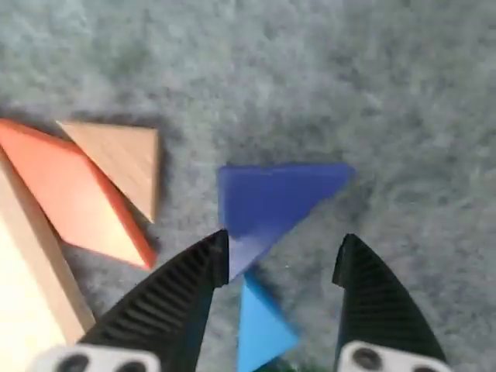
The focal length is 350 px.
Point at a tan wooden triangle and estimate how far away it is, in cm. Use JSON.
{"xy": [121, 159], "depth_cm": 12.5}
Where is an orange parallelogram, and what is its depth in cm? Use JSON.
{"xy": [74, 198], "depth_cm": 13.0}
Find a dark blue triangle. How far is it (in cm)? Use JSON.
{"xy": [266, 198], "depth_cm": 12.7}
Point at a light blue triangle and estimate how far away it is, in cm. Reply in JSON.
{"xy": [259, 325], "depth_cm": 14.3}
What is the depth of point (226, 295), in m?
0.148
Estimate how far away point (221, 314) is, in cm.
15.0
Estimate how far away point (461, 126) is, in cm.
12.4
